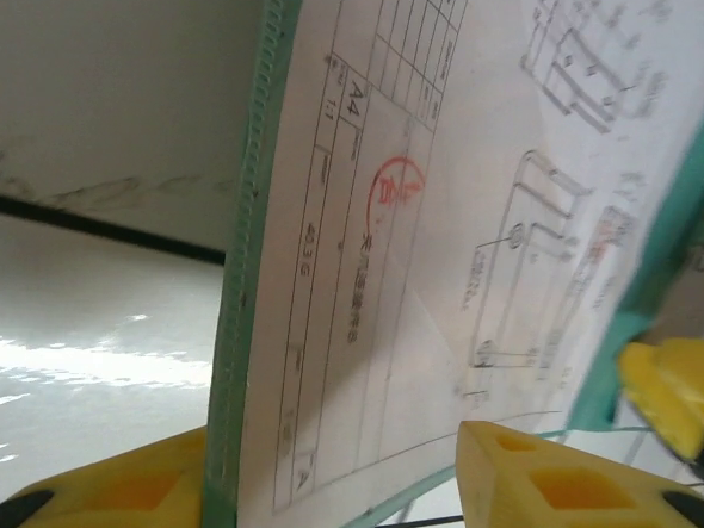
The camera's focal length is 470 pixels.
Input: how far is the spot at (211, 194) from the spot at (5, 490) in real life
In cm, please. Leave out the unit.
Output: 9.0
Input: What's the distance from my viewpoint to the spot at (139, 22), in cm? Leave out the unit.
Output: 9.7
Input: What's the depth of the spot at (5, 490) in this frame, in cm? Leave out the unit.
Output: 11.5
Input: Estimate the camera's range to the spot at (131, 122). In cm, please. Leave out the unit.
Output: 10.3
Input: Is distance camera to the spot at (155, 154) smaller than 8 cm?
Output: nope
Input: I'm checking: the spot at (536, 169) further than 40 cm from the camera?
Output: nope
